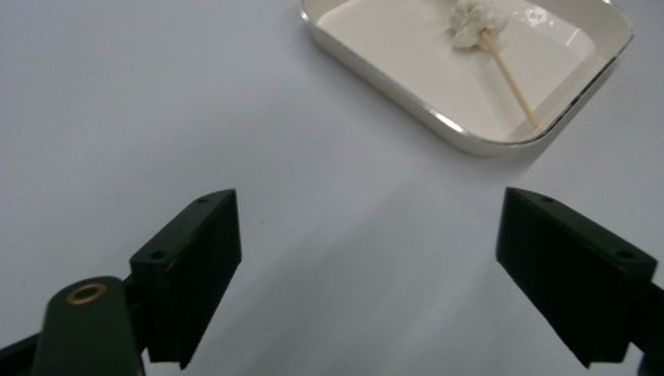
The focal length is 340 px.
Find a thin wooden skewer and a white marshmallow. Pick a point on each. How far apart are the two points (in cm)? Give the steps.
Thin wooden skewer: at (487, 36), depth ≈ 19.7 cm
White marshmallow: at (476, 16), depth ≈ 20.1 cm
Offset in the image plane ≈ 1.5 cm
Depth offset = 20.1 − 19.7 = 0.4 cm
Straight-line distance = √(offset in the image plane² + depth offset²) = √(1.5² + 0.4²) = 1.6 cm
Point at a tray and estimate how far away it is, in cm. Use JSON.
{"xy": [566, 36], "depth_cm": 20.8}
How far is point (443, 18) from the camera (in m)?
0.213
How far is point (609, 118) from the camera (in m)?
0.179
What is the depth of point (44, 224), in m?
0.135
